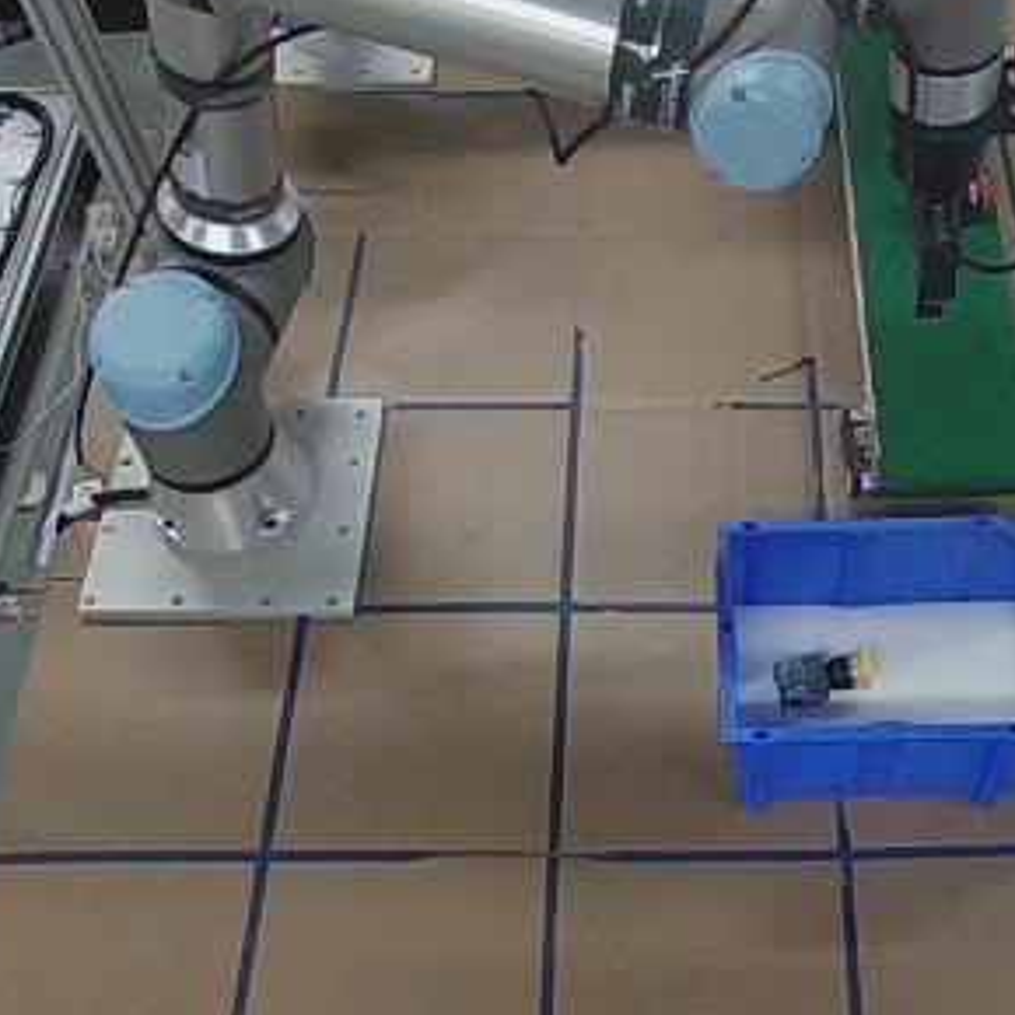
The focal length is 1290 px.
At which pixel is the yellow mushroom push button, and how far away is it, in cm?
(803, 680), 107.9 cm
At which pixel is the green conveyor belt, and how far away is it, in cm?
(953, 397), 121.2 cm
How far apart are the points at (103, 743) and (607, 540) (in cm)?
47.8
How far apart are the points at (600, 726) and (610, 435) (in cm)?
32.3
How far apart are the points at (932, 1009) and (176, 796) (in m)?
0.645
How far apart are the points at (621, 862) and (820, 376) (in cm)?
55.4
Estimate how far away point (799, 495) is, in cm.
123.9
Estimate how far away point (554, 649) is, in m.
1.156
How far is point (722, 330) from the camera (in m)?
1.347
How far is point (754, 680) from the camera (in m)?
1.106
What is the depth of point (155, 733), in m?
1.118
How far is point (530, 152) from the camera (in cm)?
148.9
